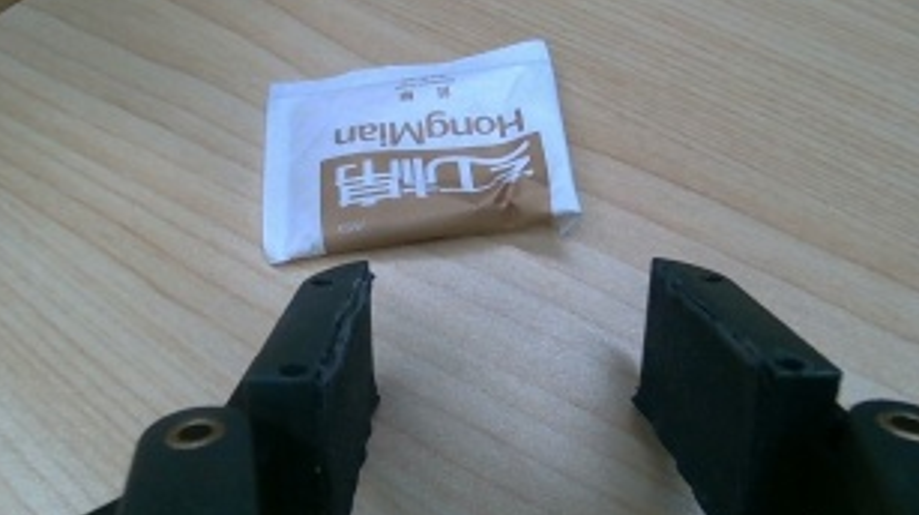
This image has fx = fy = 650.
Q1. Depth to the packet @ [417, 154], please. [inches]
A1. About 5.0 inches from the camera.

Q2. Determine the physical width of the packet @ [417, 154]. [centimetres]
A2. About 6.0 centimetres across.

